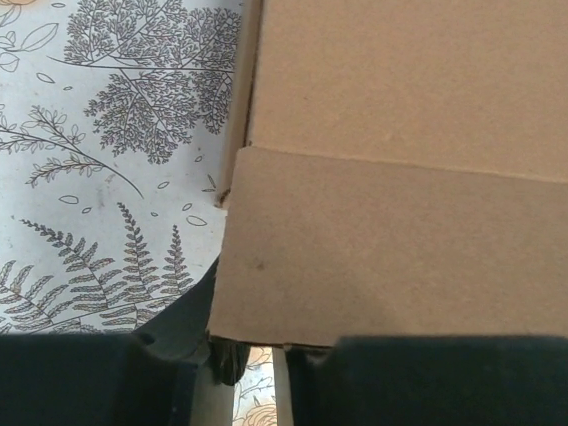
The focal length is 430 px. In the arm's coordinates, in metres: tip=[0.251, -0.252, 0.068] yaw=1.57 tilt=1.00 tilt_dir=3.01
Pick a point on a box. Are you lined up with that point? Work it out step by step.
Box: at (456, 199)
Where the gripper would land, going straight down: (256, 258)
Gap right in the picture ≈ 0.037 m
Gap up in the picture ≈ 0.014 m
Picture right, in the arm's axes = (cos(yaw), sin(yaw)) = (cos(1.57), sin(1.57)) = (0.001, 1.000)
Picture up, in the arm's axes = (-sin(yaw), cos(yaw)) = (-1.000, 0.001)
Move = gap right × picture right + gap up × picture up = 0.037 × (0.001, 1.000) + 0.014 × (-1.000, 0.001) = (-0.014, 0.037) m
Target = tip + move = (0.251, -0.252) + (-0.014, 0.037) = (0.237, -0.215) m
Length of the move = √((-0.014)² + 0.037²) = 0.040 m
Lined up (within 0.02 m)? 0.040 ≥ 0.02, so no
